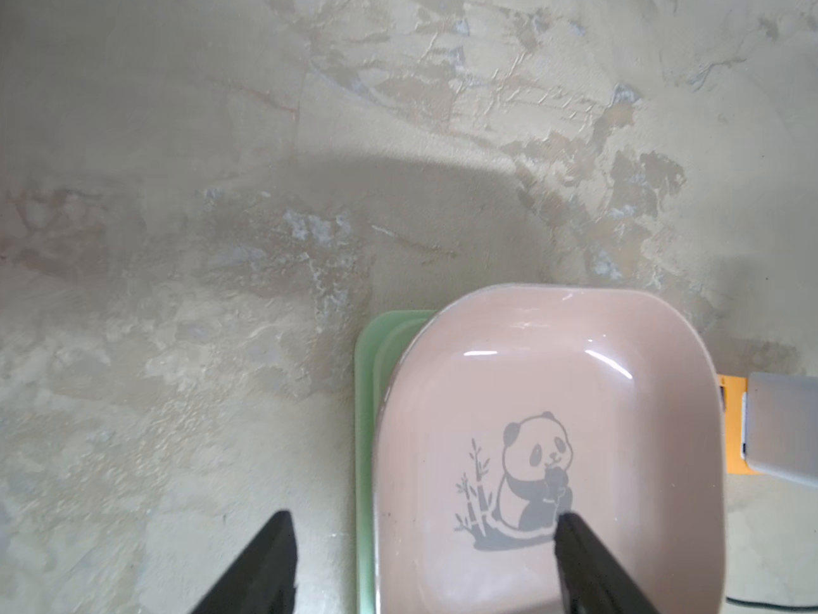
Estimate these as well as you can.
- fingertips to the white charger block at pixel (815, 420) along approach axis: 10.1cm
- required lateral move for the white charger block at pixel (815, 420): right
